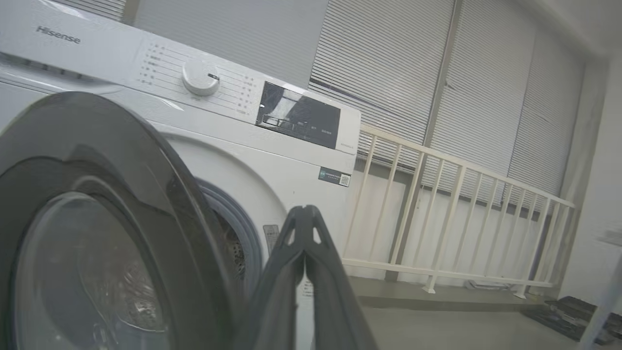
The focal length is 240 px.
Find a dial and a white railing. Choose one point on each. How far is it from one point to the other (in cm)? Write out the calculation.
Dial: pixel (200, 78), depth ≈ 35.8 cm
White railing: pixel (462, 194), depth ≈ 150.8 cm
Offset across the image ≈ 116.1 cm
Depth offset = 150.8 - 35.8 = 115.0 cm
Total distance = sqrt(offset across the image^2 + depth offset^2) = sqrt(116.1^2 + 115.0^2) = 163.4 cm
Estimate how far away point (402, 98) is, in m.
1.414
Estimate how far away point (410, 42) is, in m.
1.396
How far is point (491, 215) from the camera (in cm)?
159.2
